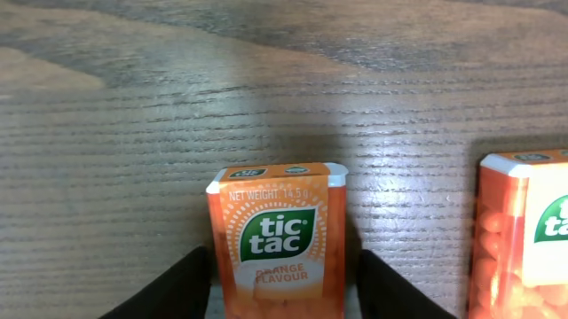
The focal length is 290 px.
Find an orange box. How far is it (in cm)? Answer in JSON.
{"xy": [277, 203], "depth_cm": 7.9}
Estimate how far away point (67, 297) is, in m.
0.102
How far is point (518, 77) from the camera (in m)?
0.086
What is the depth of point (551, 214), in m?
0.079
